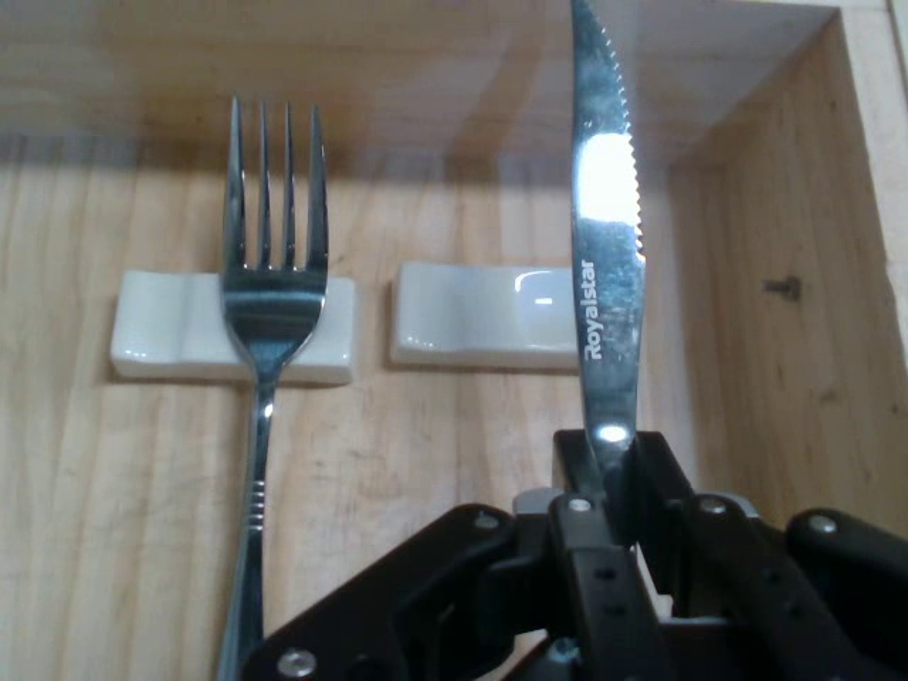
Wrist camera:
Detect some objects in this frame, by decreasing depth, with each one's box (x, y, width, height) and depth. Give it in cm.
- wooden box: [0, 0, 908, 681]; 28.5 cm
- white ceramic cutlery rest: [390, 262, 187, 108]; 27.9 cm
- white ceramic cutlery rest: [111, 271, 248, 113]; 26.8 cm
- silver fork: [217, 99, 111, 582]; 26.7 cm

